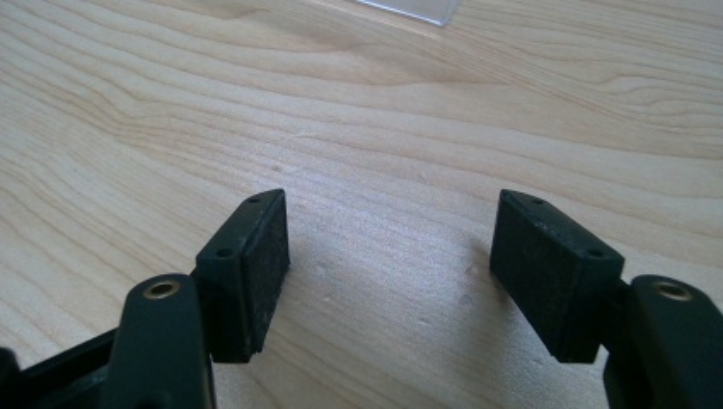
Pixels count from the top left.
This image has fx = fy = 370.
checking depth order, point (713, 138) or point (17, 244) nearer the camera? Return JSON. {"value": "point (17, 244)"}
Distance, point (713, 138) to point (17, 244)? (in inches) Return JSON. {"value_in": 9.3}
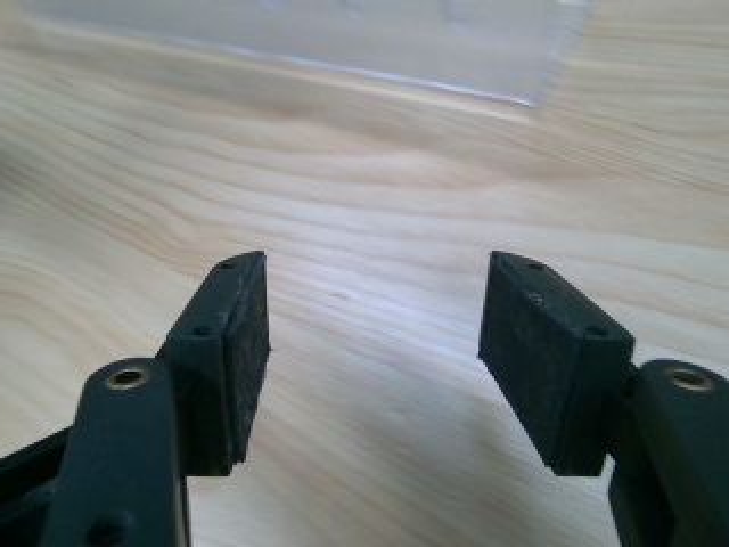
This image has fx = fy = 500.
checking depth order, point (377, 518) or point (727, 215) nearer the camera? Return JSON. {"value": "point (377, 518)"}
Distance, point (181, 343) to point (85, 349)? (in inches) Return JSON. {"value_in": 4.1}
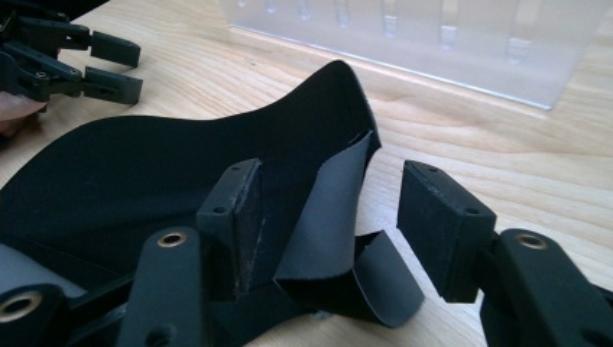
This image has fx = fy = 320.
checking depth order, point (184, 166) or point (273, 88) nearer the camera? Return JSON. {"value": "point (184, 166)"}
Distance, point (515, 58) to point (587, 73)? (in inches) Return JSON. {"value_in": 2.4}
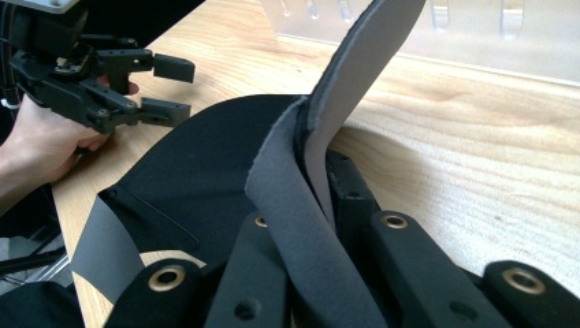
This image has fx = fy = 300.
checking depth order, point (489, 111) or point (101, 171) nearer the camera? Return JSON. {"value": "point (489, 111)"}
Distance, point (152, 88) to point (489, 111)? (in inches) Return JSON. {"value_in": 14.2}
